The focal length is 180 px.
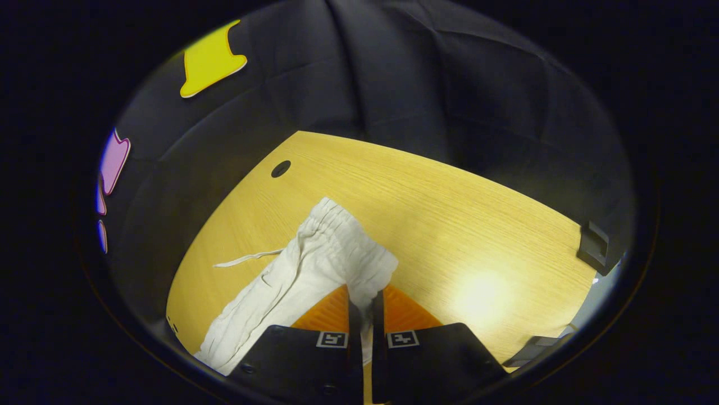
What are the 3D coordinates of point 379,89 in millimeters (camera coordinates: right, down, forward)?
(52, -370, 401)

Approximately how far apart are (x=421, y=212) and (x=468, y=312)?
5.60 inches

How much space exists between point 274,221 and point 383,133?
42.0cm

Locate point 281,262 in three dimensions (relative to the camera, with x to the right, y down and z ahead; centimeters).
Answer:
(-9.7, 7.7, 19.7)

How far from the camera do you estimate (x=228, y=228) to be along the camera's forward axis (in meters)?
0.31

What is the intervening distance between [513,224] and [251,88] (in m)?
0.54

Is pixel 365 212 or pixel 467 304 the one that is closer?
pixel 467 304

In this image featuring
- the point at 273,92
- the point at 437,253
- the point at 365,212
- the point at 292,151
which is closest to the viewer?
the point at 437,253

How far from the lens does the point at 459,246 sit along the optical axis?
0.557 ft

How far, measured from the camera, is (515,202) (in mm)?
175

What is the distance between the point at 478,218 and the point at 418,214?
0.08m

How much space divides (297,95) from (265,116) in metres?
0.11

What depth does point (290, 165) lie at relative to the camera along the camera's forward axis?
37.3cm

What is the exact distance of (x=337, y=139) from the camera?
383mm

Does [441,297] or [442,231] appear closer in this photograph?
[441,297]

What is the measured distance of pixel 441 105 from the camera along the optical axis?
1.274 feet

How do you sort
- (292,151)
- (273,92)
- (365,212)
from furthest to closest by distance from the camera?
(292,151), (273,92), (365,212)

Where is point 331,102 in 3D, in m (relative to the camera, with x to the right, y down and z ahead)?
(-0.083, -0.341, 0.432)

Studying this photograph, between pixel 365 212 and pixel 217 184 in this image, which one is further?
pixel 217 184

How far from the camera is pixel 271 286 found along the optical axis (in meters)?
0.18

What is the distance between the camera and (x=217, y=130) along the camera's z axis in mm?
259

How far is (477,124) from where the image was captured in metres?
0.38

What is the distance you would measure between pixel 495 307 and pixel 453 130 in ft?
1.67
